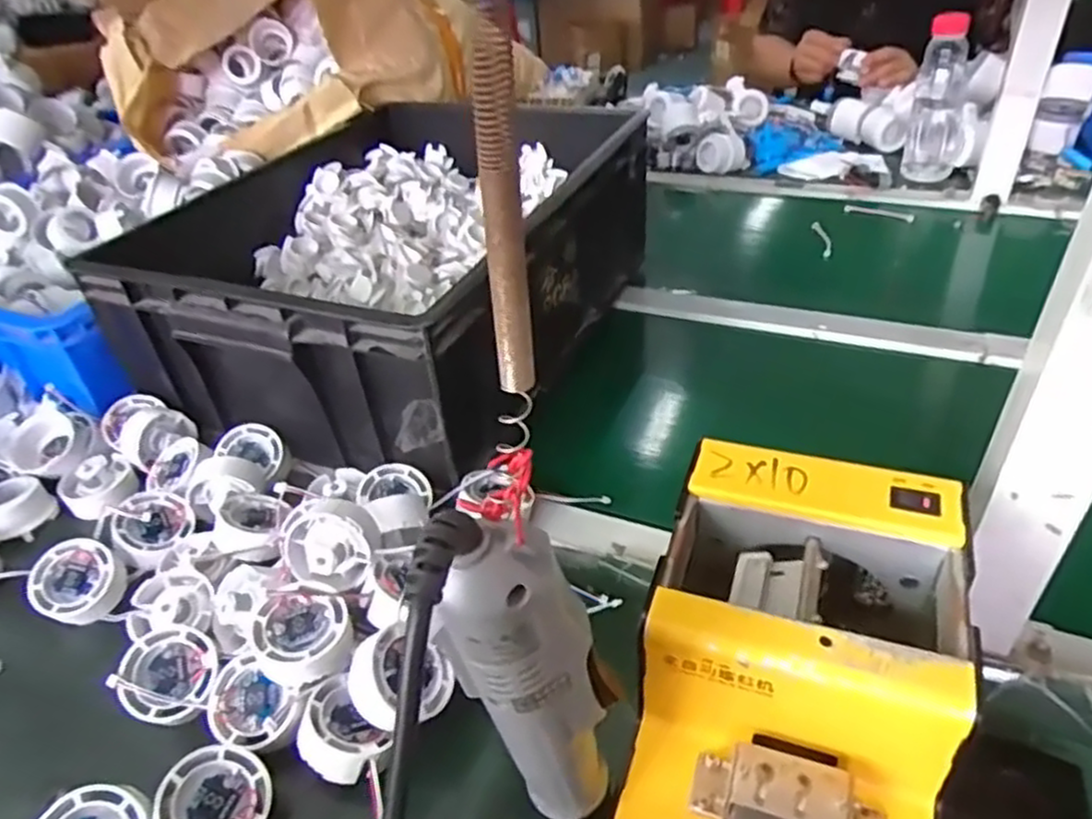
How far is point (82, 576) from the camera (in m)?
0.500
